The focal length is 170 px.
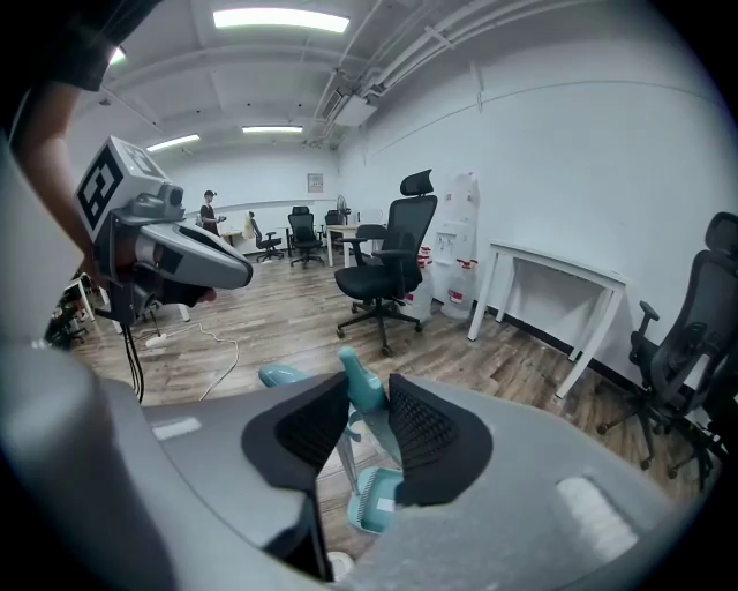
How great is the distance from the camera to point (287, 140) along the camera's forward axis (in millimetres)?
3245

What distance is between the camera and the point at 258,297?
6.193 ft

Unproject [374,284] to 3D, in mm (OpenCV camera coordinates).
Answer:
(33, -44, 998)

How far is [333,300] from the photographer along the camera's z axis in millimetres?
1798

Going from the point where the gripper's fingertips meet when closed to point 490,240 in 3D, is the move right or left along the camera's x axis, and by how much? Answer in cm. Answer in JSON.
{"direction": "right", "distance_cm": 75.6}

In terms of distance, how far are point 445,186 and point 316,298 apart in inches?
67.99

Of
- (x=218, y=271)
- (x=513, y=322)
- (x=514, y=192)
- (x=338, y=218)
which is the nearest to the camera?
(x=218, y=271)

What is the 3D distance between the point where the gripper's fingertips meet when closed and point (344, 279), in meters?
1.03

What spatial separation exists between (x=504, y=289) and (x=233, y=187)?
219.22 inches

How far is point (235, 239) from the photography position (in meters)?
3.73

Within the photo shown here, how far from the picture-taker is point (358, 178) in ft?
10.83

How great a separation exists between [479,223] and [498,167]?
52.6 cm

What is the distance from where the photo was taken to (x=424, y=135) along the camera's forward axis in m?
1.62

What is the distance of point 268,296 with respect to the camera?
1918 mm

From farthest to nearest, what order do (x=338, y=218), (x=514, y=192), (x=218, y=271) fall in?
1. (x=338, y=218)
2. (x=514, y=192)
3. (x=218, y=271)

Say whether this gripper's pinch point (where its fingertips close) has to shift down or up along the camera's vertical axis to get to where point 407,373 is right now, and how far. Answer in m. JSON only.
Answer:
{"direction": "down", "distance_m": 0.423}

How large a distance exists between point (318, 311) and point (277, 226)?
3.75 meters

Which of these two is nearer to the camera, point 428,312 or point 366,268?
point 366,268

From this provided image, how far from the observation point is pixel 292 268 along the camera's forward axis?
9.552 feet

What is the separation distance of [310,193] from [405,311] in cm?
434.8

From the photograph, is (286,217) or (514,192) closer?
(514,192)

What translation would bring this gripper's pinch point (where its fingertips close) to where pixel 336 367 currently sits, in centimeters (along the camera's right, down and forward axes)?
(-18.8, 40.4, 89.1)

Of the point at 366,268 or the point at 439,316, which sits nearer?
the point at 366,268

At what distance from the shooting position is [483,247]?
1424 mm

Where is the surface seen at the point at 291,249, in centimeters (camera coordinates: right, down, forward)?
(-188.5, -103.3, 399.0)

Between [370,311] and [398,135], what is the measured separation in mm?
2532

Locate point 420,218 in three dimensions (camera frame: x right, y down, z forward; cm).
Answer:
(34.1, -48.3, 107.0)
